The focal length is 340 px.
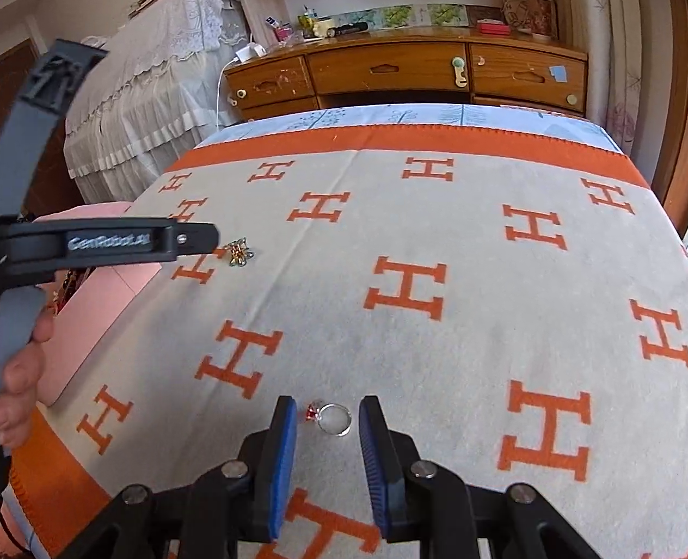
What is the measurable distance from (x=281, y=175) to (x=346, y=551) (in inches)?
13.20

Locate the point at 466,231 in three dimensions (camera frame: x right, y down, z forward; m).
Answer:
(0.086, -0.035, 0.223)

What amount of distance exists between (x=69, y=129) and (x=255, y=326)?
2.434 meters

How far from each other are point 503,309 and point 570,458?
9.0 cm

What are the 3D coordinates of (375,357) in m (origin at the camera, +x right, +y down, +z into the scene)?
(0.016, 0.040, 0.170)

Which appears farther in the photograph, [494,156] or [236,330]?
[494,156]

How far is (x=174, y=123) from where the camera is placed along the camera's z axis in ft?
3.703

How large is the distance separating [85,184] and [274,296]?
7.680 feet

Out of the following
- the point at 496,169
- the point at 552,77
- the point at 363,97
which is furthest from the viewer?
the point at 363,97

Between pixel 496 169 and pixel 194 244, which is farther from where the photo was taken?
pixel 496 169

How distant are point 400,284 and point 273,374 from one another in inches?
3.60

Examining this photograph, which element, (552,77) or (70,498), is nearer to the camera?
(70,498)

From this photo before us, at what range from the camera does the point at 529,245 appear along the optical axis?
0.203 metres

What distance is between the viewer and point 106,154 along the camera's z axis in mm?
1377

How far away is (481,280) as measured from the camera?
7.49 inches

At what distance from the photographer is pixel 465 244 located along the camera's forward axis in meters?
0.214

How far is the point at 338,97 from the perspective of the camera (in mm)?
1000

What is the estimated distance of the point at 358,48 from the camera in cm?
82.2

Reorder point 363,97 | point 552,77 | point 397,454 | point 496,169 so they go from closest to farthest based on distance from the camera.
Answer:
1. point 397,454
2. point 496,169
3. point 552,77
4. point 363,97

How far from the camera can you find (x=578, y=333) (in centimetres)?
15.1

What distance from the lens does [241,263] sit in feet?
0.811

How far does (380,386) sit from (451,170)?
0.707 feet

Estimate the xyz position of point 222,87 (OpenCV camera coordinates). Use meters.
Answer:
(-0.454, -0.768, 1.089)
